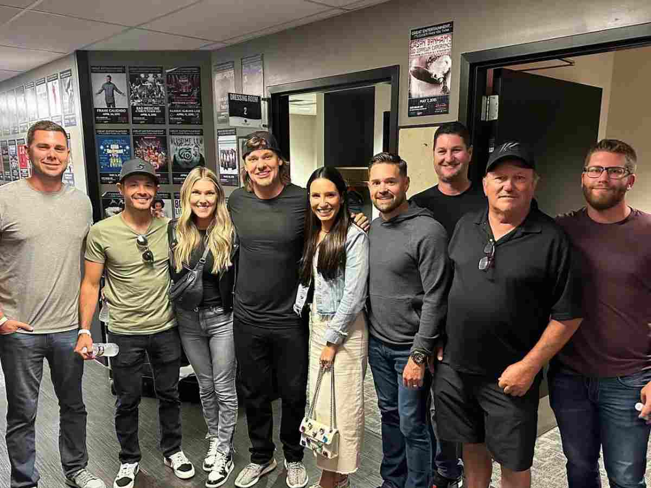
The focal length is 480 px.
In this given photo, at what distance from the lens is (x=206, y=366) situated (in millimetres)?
2240

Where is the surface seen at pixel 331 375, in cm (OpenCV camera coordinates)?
(3, 54, 196)

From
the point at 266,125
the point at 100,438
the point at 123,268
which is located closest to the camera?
the point at 123,268

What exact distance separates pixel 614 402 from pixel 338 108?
536 centimetres

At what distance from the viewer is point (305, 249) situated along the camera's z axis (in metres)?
2.01

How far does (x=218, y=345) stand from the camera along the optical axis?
2.21m

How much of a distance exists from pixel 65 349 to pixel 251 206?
3.28 feet

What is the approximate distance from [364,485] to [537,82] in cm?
223

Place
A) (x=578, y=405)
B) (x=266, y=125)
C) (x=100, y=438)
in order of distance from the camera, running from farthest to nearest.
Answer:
(x=266, y=125) > (x=100, y=438) > (x=578, y=405)

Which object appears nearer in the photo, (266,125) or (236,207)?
(236,207)

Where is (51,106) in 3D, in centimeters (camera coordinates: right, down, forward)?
(-242, -122, 423)

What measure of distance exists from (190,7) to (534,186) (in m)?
2.12

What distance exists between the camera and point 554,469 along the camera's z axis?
244cm

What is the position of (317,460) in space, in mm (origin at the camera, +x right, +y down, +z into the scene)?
(-33, 920, 2037)

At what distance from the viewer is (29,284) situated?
196cm

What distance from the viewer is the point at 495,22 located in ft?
7.26

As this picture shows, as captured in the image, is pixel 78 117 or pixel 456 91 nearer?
pixel 456 91

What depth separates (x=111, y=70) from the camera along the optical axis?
3.79 metres

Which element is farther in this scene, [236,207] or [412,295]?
[236,207]

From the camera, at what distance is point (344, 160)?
6.51 meters

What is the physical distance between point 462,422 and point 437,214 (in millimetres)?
805

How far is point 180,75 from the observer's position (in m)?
3.79

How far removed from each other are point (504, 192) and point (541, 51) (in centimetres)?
93
